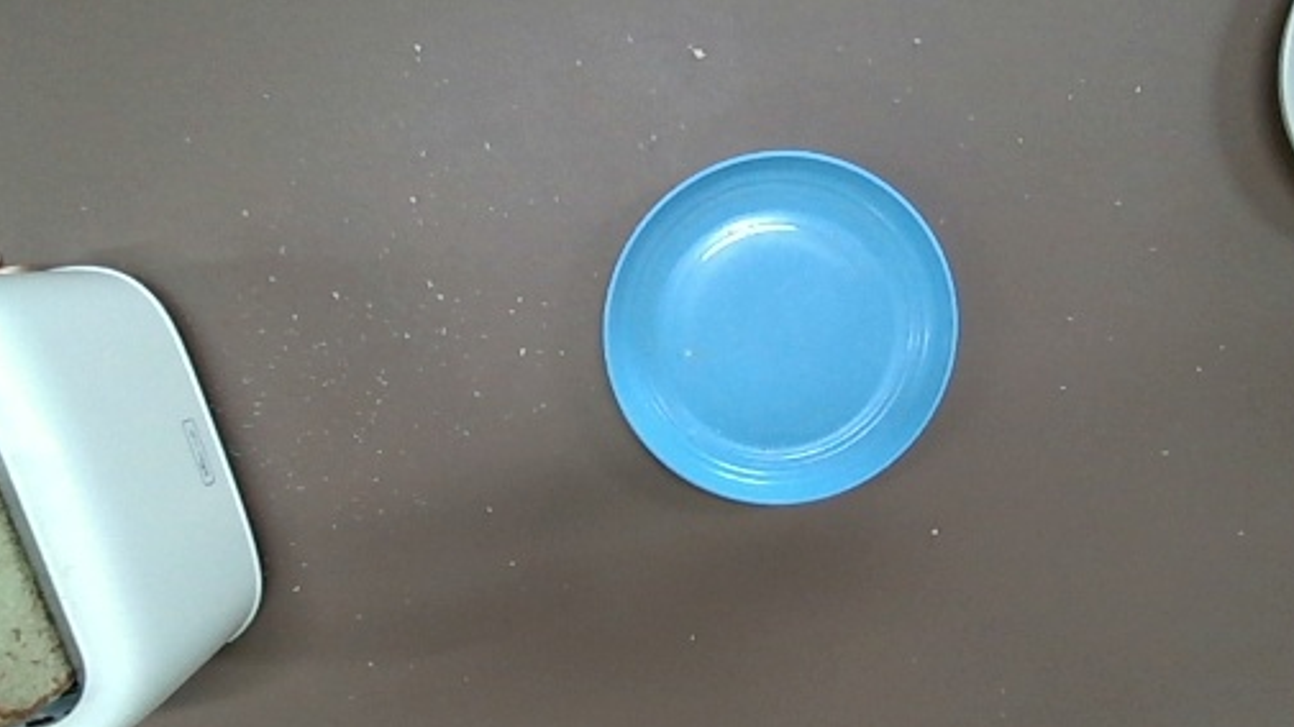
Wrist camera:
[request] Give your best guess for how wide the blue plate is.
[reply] 197 mm
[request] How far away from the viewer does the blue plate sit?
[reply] 569 mm
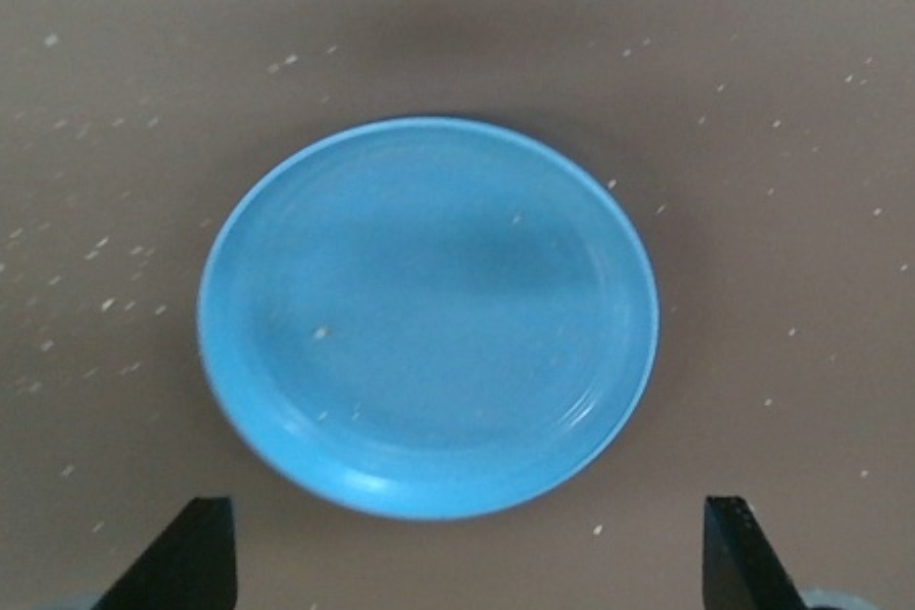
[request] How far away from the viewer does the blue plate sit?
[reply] 358 mm
